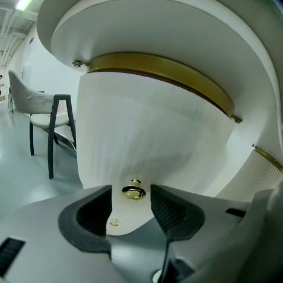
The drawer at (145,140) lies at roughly 8.4 centimetres from the camera.
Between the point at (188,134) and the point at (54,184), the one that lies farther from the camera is the point at (54,184).
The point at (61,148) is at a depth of 85.4 centimetres.
